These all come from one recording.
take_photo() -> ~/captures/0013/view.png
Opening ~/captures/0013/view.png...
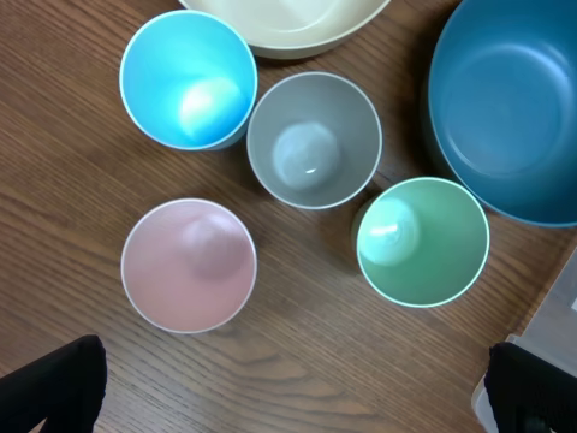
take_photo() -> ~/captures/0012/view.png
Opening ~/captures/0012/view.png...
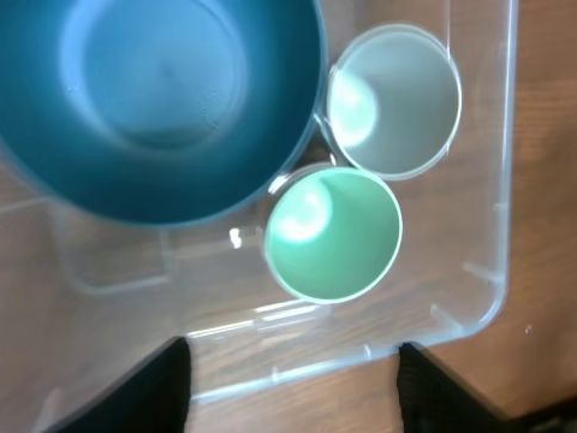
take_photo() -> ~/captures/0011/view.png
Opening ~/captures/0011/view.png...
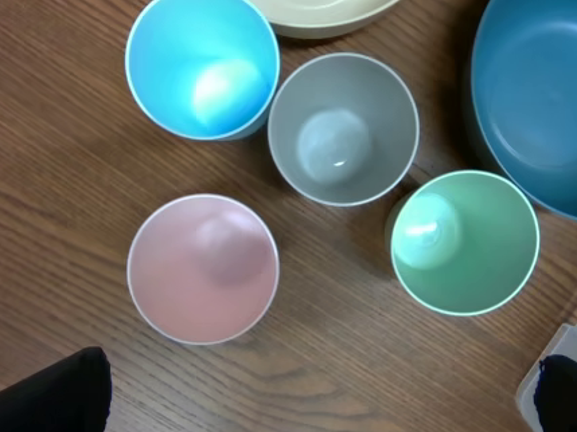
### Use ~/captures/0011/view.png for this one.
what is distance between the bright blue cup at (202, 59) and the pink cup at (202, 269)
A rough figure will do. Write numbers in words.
fourteen centimetres

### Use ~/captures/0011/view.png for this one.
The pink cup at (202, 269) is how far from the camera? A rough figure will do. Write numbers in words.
thirty centimetres

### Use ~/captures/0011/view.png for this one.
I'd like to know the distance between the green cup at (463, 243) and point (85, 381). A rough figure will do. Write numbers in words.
twenty-six centimetres

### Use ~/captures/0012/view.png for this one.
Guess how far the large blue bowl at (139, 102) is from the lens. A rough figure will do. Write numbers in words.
twenty-five centimetres

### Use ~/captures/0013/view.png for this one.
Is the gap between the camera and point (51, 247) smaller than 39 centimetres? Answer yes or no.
yes

